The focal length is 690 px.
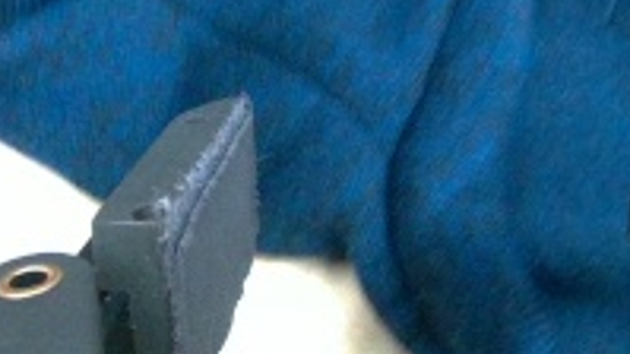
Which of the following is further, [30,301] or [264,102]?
[264,102]

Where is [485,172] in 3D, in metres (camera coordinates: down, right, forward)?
(-0.001, 0.039, 0.154)

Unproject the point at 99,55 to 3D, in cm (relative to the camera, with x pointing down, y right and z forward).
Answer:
(-3.0, -5.2, 17.1)

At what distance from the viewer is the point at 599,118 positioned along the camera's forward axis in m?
0.168

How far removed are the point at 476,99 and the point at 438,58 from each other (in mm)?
15

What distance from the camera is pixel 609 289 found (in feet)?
0.507

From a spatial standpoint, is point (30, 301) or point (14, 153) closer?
point (30, 301)

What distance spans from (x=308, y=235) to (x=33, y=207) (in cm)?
6.3

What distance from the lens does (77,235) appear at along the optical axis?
16.2 cm

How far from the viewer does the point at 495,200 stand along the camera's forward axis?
153 millimetres

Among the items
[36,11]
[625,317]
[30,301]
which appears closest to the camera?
[30,301]

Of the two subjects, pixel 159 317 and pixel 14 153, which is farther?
pixel 14 153

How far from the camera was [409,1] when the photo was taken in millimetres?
172

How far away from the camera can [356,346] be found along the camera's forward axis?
0.512 ft

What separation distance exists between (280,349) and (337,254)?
0.024m

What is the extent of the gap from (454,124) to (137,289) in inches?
3.97

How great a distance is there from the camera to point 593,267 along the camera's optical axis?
15.5cm

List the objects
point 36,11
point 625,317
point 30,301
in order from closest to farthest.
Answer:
point 30,301
point 625,317
point 36,11

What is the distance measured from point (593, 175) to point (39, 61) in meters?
0.138

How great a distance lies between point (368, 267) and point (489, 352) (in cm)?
3.1

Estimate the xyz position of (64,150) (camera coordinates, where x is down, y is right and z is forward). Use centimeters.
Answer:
(-0.7, -5.8, 16.7)

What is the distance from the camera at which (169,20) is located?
0.573 ft

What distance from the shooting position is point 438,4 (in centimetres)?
17.0
